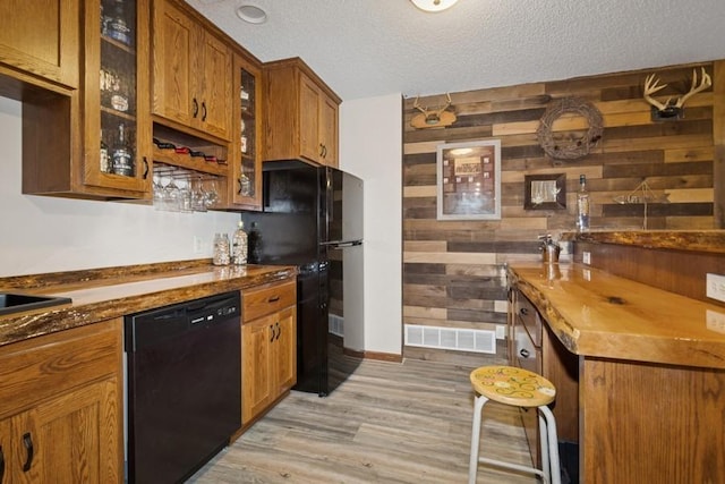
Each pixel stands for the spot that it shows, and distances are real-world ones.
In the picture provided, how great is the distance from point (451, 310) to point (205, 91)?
8.76ft

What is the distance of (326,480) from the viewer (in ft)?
5.44

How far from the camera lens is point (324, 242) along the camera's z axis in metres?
2.45

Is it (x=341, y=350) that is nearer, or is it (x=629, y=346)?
(x=629, y=346)

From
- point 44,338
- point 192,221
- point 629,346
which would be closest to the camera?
point 629,346

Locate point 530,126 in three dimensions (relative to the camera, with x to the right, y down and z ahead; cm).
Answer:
(151, -104, 300)

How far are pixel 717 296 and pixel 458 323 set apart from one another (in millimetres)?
2233

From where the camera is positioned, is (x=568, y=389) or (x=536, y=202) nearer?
(x=568, y=389)

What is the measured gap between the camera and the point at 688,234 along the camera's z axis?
1080 millimetres

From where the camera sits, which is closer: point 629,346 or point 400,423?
point 629,346

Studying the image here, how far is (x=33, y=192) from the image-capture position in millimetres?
1523

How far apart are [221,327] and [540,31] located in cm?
269

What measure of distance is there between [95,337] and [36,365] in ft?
0.60

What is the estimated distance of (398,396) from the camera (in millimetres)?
2510

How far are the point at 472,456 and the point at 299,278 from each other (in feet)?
5.25

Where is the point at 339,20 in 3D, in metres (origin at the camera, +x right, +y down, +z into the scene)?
(-0.15, -1.39, 2.11)

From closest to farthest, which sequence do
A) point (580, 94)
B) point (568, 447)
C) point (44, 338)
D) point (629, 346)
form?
point (629, 346)
point (44, 338)
point (568, 447)
point (580, 94)

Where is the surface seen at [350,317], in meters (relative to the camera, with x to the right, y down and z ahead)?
(-0.10, 0.66, 2.89)

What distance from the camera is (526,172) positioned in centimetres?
302

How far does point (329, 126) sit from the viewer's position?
3.10 meters

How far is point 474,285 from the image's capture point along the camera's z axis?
314 centimetres

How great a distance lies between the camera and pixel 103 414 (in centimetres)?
122

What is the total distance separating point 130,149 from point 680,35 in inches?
139
